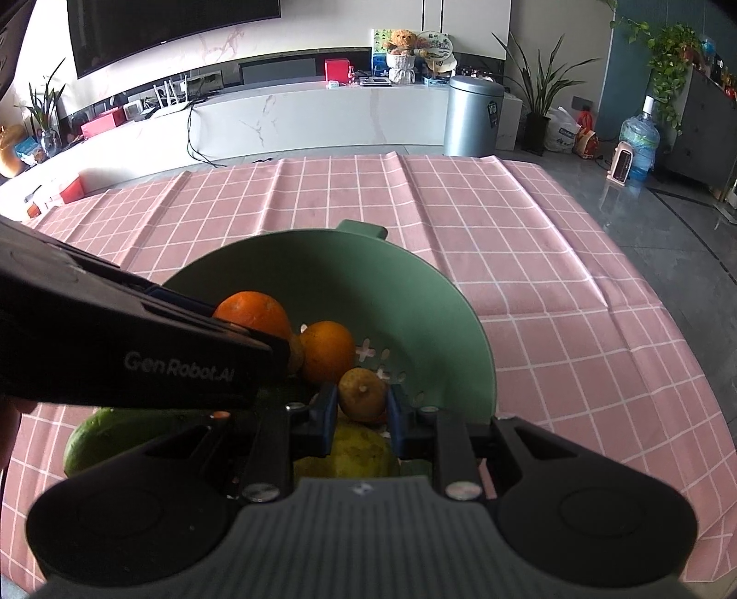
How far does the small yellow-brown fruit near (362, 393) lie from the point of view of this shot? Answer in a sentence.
The image puts the small yellow-brown fruit near (362, 393) at a depth of 13.7 cm.
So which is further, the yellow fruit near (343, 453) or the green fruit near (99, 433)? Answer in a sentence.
Comparing how far the yellow fruit near (343, 453) and the green fruit near (99, 433) are from the camera, the farther is the yellow fruit.
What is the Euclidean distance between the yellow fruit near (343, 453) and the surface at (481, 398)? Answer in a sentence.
The actual distance between the yellow fruit near (343, 453) and the surface at (481, 398) is close to 6.4 cm.
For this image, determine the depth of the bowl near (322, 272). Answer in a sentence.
The distance from the camera to the bowl near (322, 272) is 22.6 cm.
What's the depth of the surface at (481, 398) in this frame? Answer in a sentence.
The range from the camera to the surface at (481, 398) is 14.0 cm.
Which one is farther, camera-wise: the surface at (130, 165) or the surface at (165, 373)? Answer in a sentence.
Measured from the camera, the farther of the surface at (130, 165) and the surface at (165, 373) is the surface at (130, 165).
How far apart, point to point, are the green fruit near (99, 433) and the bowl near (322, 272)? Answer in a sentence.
The estimated distance from the bowl near (322, 272) to the green fruit near (99, 433) is 16.7 cm.
